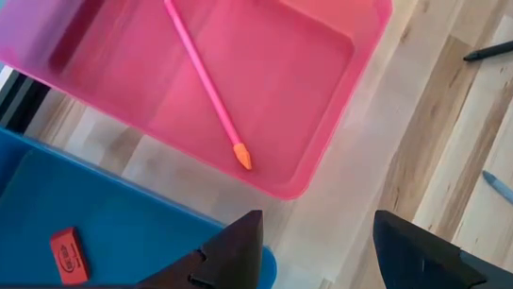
For this image, determine the depth of the pink pencil.
Options: 173 mm | 288 mm
Answer: 288 mm
How far above or below the gripper's pointing line does the pink pencil sit in the in-hand camera?
Options: 23 mm down | 23 mm up
Answer: 23 mm up
Give the along-axis distance from the fingertip plane to the red eraser.
Options: 126 mm | 82 mm
Answer: 126 mm
How much should the hand move in the plane at right angles to the fingers to point right at the red eraser?
Options: 209 mm to the left / 103 mm up | 209 mm to the right / 103 mm down | 209 mm to the right / 103 mm up | 209 mm to the left / 103 mm down
Answer: 209 mm to the left / 103 mm down
To grab the pink pencil, do I steer left or right?
Options: left | right
Answer: left
